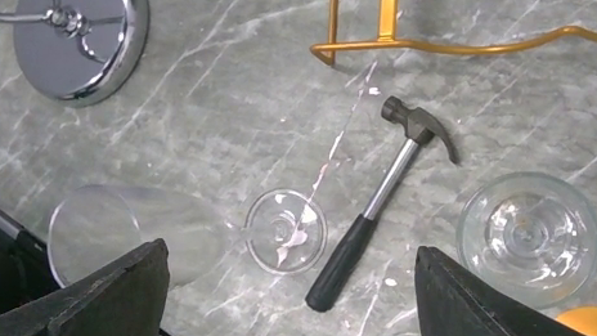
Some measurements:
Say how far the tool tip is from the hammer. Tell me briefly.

Roughly 26.2cm.

